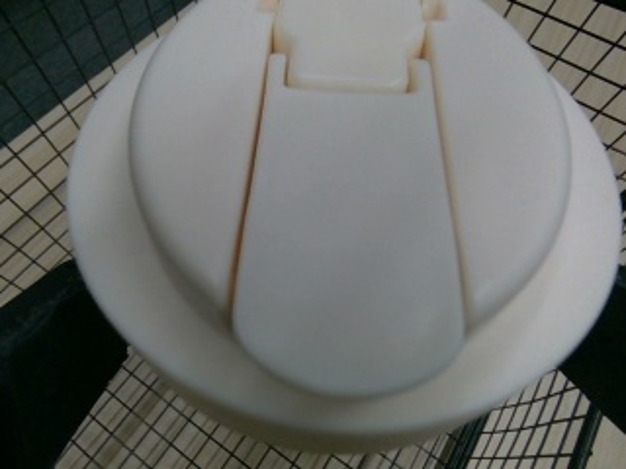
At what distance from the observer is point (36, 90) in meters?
1.153

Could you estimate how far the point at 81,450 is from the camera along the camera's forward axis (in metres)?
0.203

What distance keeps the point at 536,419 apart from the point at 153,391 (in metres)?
0.197

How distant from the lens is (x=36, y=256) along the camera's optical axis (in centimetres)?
24.9

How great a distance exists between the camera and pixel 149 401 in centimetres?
21.5

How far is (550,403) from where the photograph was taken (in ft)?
0.731

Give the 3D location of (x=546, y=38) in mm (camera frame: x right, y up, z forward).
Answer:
(189, 159, 349)

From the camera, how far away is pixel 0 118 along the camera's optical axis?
1.109 meters

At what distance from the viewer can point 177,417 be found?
21.2 centimetres

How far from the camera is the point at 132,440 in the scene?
0.678 feet

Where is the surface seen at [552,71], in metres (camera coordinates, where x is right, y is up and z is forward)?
(0.183, 0.125, 0.331)

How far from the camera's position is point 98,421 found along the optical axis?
20.3 cm

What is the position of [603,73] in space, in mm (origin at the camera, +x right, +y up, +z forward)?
(222, 124, 332)
